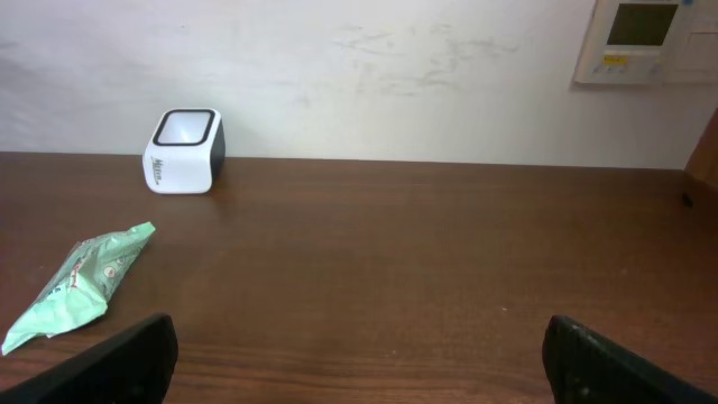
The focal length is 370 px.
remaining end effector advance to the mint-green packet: 16cm
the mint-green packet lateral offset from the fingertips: Left by 23cm
